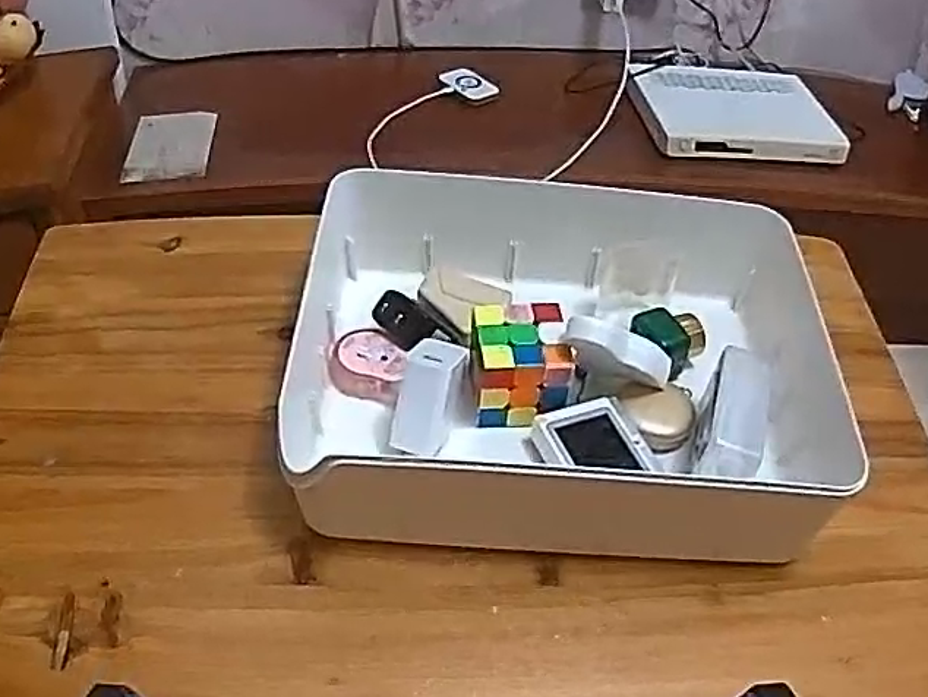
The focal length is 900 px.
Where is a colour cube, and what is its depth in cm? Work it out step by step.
Position in the image: (521, 358)
Edges: (519, 305), (527, 425)
Span in the image = √((527 - 519)² + (425 - 305)²) = 120 px
True span ≈ 7.2 cm
Distance from the camera = focal length × true span / span in the image = 900 × 7.2 / 120 = 54.0 cm
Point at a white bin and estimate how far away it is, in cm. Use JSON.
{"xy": [571, 245], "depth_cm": 60.4}
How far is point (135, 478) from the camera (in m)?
0.518
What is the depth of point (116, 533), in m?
0.494
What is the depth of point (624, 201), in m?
0.574
